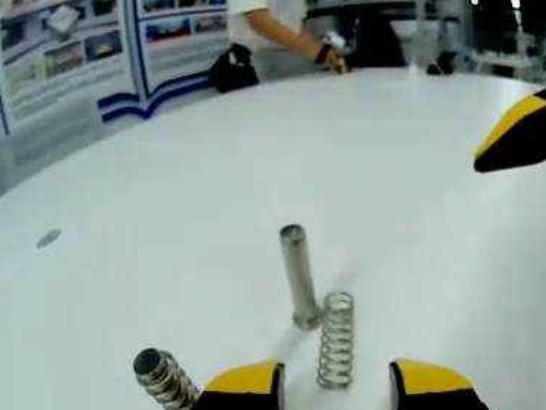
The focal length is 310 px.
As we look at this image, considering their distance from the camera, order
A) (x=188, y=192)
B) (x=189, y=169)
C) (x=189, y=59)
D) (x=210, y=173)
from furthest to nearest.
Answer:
(x=189, y=59) → (x=189, y=169) → (x=210, y=173) → (x=188, y=192)

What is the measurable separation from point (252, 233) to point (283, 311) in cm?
8.8

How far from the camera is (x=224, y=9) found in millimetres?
2213

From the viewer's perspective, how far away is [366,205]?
255 millimetres

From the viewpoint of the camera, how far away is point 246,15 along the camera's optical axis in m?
1.14

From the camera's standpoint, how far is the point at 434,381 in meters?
0.08

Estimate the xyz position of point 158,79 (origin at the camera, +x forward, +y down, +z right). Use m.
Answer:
(2.038, -0.900, -0.864)

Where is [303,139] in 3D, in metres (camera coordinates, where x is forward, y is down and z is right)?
(0.447, -0.095, 0.043)

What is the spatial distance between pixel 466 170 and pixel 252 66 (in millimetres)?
1242

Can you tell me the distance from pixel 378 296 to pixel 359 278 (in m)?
0.02

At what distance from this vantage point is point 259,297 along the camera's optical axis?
7.19 inches

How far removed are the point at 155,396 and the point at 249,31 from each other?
142.1cm

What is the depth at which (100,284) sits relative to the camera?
8.71 inches

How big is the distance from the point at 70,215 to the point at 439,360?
0.44m

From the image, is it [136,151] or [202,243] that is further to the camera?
[136,151]

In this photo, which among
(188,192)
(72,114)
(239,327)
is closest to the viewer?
(239,327)

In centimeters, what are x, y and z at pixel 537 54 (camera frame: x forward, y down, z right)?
(313.3, -251.2, 401.8)

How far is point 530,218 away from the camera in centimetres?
19.1

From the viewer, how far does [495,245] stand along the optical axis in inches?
6.91

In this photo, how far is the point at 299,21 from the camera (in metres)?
1.28

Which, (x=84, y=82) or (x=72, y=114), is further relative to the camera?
(x=84, y=82)

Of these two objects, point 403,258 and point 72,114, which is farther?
point 72,114

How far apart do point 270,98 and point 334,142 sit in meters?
0.50
